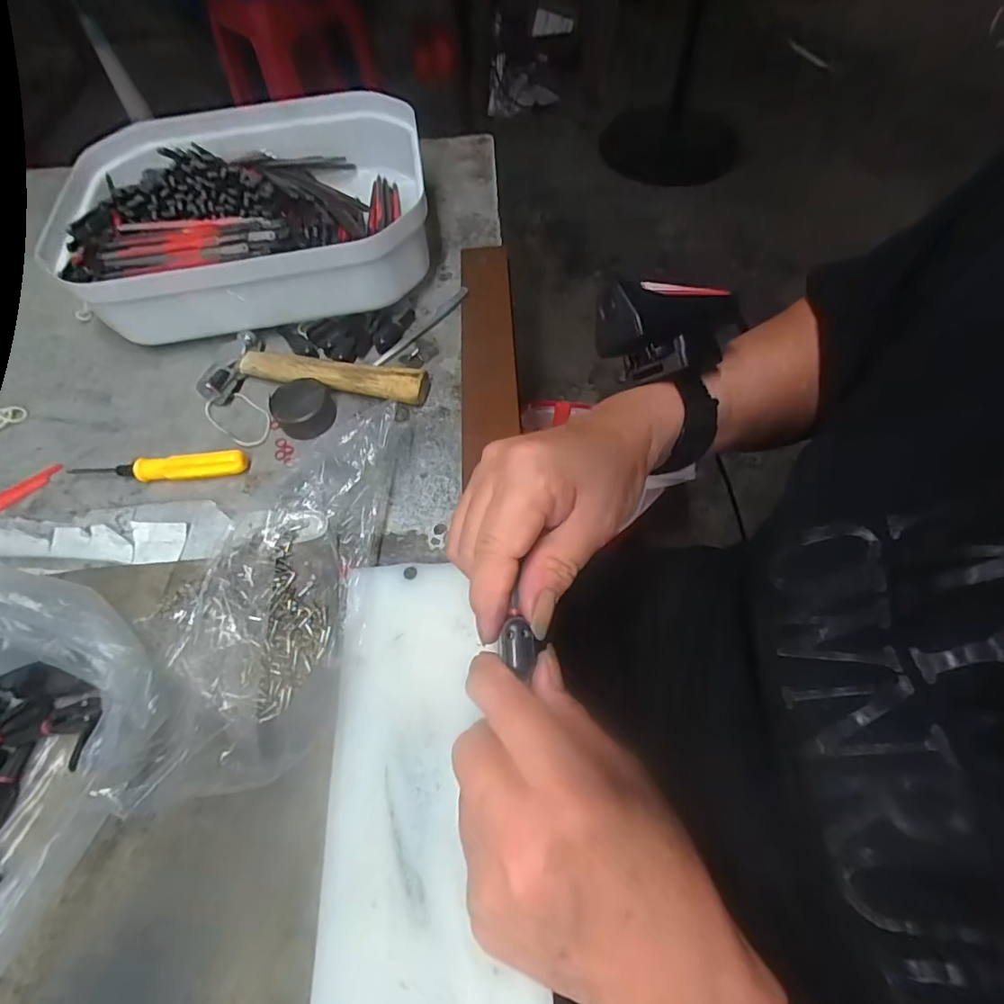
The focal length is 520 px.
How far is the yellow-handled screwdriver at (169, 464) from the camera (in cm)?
34.2
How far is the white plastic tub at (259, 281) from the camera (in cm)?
42.6
